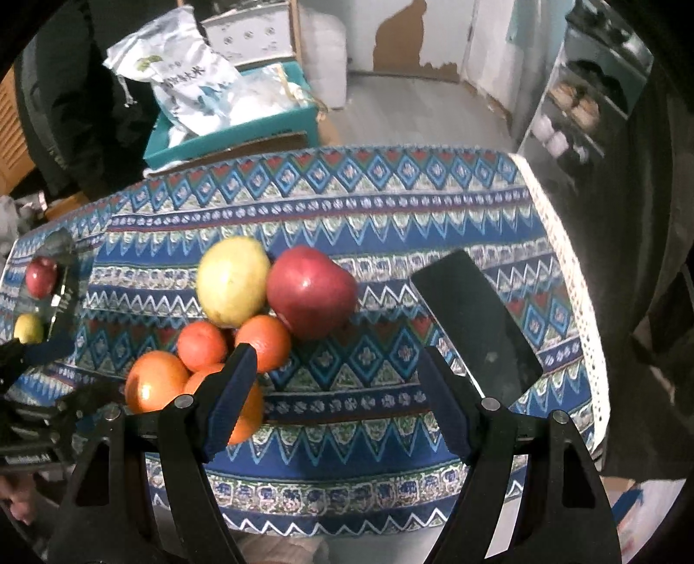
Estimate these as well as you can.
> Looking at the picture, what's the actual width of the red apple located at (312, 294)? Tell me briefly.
The width of the red apple located at (312, 294) is 2.8in.
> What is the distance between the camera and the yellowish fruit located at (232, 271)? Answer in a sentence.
In this image, the depth of the yellowish fruit located at (232, 271) is roughly 7.8in.
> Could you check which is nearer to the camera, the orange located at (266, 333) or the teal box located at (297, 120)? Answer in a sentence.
Between the orange located at (266, 333) and the teal box located at (297, 120), the one more in the foreground is the orange.
